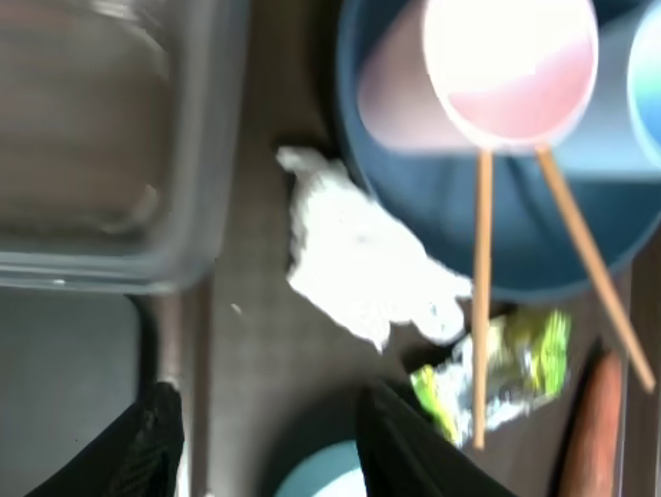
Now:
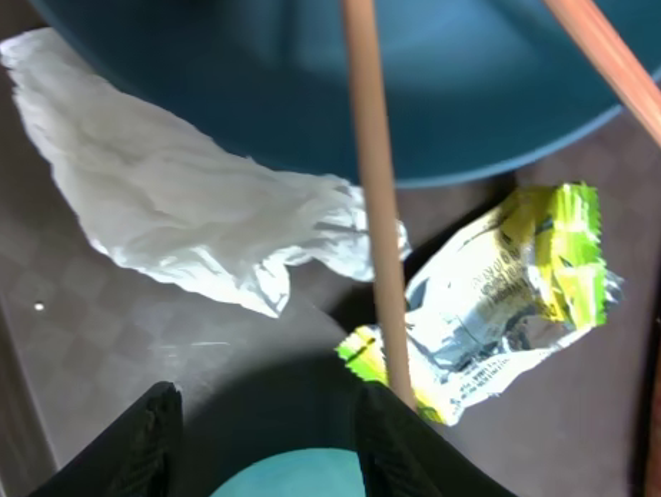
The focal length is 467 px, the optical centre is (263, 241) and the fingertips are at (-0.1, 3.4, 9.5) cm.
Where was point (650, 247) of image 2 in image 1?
[577, 364]
